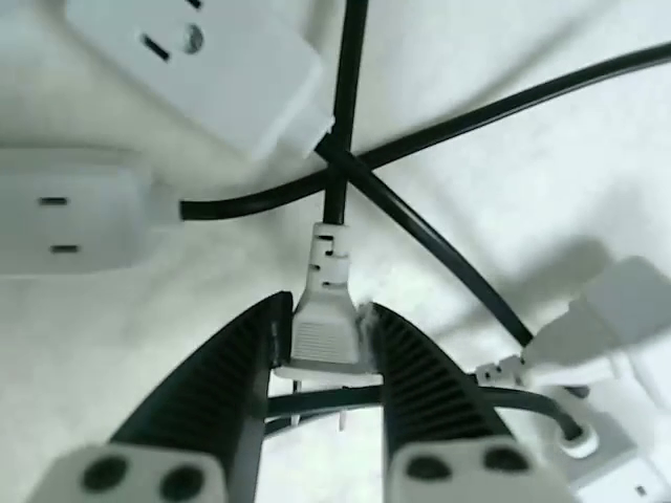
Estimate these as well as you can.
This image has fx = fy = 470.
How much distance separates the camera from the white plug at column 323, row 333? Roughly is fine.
12 cm
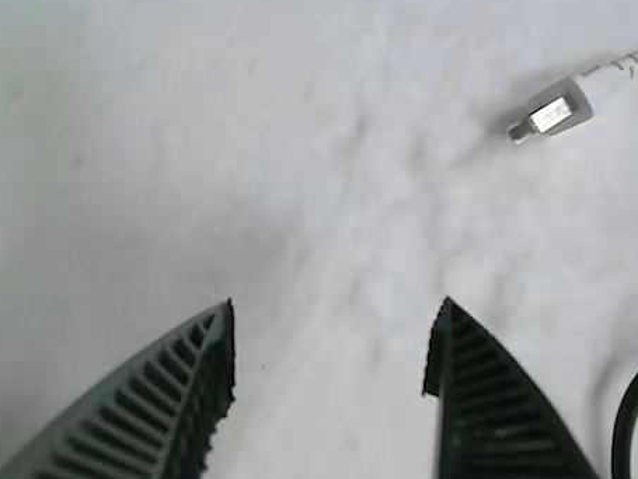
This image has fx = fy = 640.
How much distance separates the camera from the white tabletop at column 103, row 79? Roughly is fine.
18 cm
